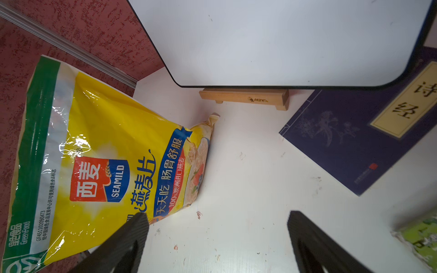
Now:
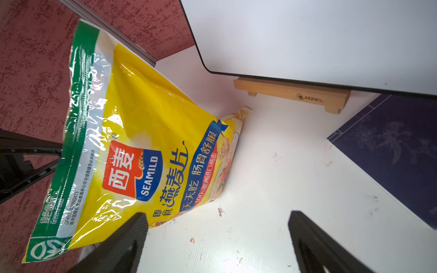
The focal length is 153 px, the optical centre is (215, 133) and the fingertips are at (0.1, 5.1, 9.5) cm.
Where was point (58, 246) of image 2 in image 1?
[33, 261]
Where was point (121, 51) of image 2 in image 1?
[82, 78]
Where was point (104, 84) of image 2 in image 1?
[66, 106]
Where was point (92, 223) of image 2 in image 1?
[67, 234]
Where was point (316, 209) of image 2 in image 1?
[276, 197]
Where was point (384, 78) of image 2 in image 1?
[306, 77]
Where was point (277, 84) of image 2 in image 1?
[233, 90]
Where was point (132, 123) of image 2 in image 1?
[96, 137]
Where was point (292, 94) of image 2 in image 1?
[244, 98]
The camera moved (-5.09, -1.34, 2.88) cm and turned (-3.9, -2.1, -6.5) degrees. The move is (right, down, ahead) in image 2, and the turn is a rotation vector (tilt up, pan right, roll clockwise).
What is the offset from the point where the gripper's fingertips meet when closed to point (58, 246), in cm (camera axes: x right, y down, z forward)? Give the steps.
Same point in image 1: (33, 261)
Lens distortion: small
Without the rotation = (33, 261) rotated by (3.9, 2.1, 6.5) degrees = (42, 221)
Shift in y = 221 - 246 = -25 px
Pixels from centre = 221 - 133 = 88 px
Depth = (focal length × move down - pixels from centre × move ahead) / shift = (153 × (-1.34) - 88 × 2.88) / (-25) = (-205.02 - 253.44) / (-25) = -458.46 / (-25) = 18.3 cm
Right of the camera ≈ -18.9 cm
Down from the camera ≈ 12.6 cm
Offset = (right, down, depth) - fingertips = (-18.9, 12.6, 18.3) - (0.1, 5.1, 9.5) = (-19.0, 7.5, 8.8) cm
Would closing now pinch that exact spot? no
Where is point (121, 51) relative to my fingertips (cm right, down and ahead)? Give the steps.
Same point in image 1: (82, 78)
Lens distortion: small
Without the rotation = (82, 78) rotated by (3.9, 2.1, 6.5) degrees = (95, 53)
Shift in x = 95 - 121 = -26 px
Pixels from centre = 95 - 215 = -120 px
Depth = (focal length × move right - pixels from centre × move ahead) / shift = (153 × (-5.09) - (-120) × 2.88) / (-26) = (-778.77 - (-345.6)) / (-26) = -433.17 / (-26) = 16.7 cm
Right of the camera ≈ -10.3 cm
Down from the camera ≈ -8.3 cm
Offset = (right, down, depth) - fingertips = (-10.3, -8.3, 16.7) - (0.1, 5.1, 9.5) = (-10.4, -13.4, 7.2) cm
Would closing now pinch that exact spot? no
